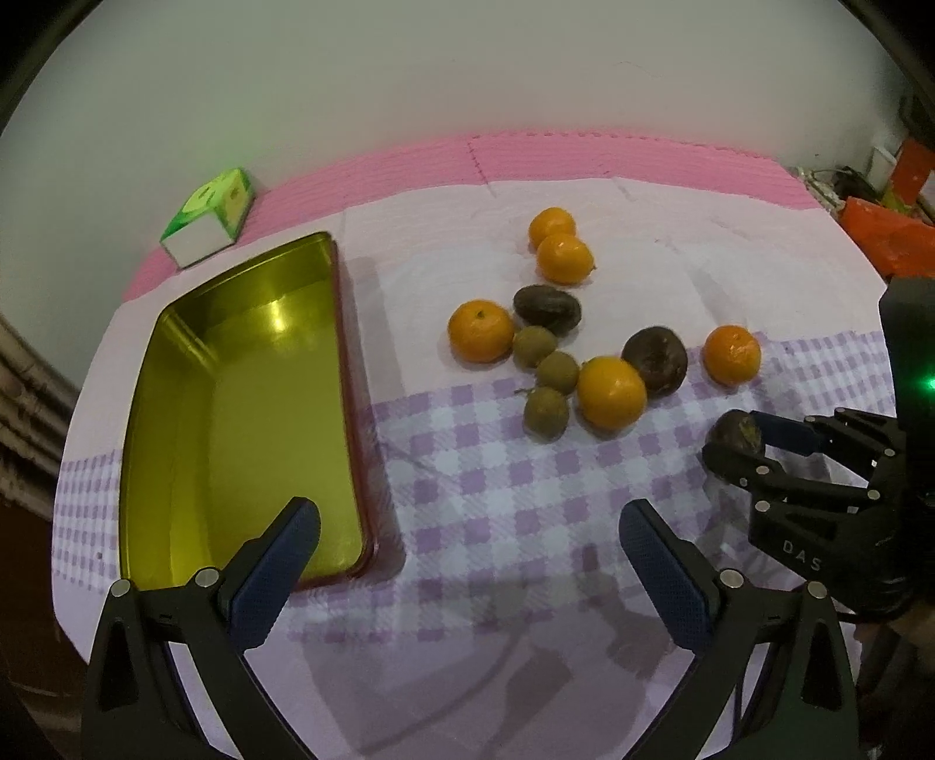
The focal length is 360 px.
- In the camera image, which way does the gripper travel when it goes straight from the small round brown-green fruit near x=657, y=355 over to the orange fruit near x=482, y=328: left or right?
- Left
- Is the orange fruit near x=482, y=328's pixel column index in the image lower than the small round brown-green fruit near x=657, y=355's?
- Yes
